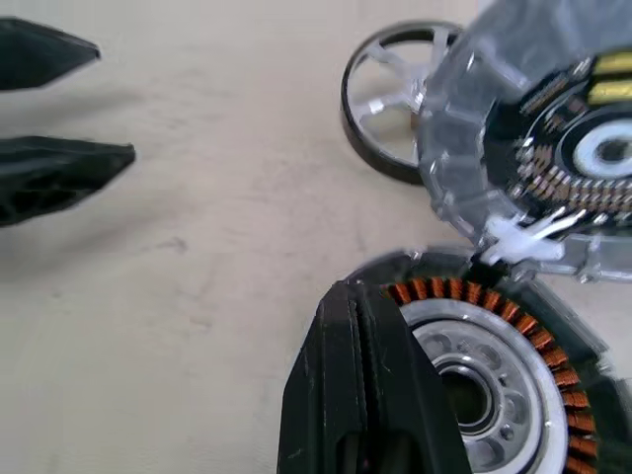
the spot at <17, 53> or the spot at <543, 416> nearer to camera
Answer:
spot at <543, 416>
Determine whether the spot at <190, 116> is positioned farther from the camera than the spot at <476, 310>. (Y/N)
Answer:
Y
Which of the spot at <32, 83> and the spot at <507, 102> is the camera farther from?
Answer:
spot at <32, 83>
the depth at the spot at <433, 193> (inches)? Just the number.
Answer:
4.1
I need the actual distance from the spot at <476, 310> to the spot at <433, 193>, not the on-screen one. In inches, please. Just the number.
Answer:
1.4
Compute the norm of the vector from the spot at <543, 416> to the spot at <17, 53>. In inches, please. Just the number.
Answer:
9.1
